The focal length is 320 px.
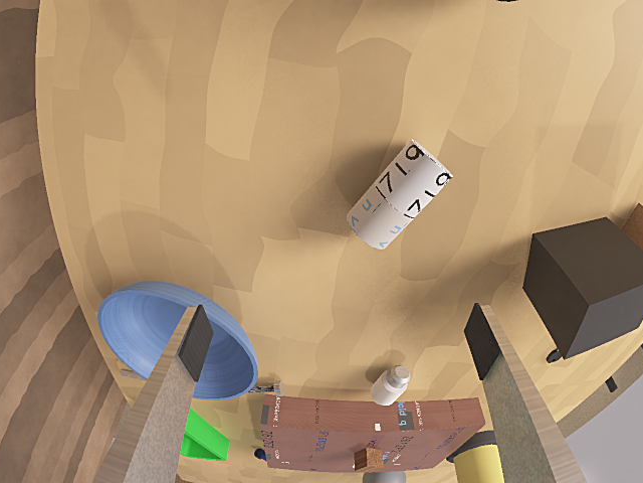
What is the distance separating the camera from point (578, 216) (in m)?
0.162

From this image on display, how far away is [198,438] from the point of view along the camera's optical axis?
305 mm

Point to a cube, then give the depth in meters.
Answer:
[369, 460], 0.268 meters

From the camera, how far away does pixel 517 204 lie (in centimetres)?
16.1

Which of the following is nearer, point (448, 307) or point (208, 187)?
point (208, 187)

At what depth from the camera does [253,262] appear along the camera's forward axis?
19.0 centimetres

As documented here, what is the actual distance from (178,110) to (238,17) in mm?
55

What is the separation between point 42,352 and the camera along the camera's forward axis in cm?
37.8

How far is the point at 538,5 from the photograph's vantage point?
9.8 centimetres

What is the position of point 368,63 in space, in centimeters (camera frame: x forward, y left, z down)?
(12.6, -2.0, -8.0)

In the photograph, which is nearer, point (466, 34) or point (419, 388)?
point (466, 34)

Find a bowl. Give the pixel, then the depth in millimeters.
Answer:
[155, 323], 223 millimeters

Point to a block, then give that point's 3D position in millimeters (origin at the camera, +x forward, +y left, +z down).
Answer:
(589,284), at (125, -142, 23)

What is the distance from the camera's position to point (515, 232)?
172mm

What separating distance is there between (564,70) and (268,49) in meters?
0.152

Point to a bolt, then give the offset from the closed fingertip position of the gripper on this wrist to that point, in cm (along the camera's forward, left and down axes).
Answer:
(277, 388), offset (14.5, 4.5, 9.9)

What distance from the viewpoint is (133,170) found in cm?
15.7

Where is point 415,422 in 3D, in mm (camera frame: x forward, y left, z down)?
(263, -89, 176)

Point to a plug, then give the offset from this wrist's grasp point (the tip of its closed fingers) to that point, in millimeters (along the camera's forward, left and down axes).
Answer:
(390, 385), offset (127, -49, 89)

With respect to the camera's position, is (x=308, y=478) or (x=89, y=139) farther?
(x=308, y=478)

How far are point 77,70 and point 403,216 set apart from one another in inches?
7.68

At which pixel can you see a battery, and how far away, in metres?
(398,195), 0.135 metres

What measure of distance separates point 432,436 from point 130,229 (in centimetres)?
32.5
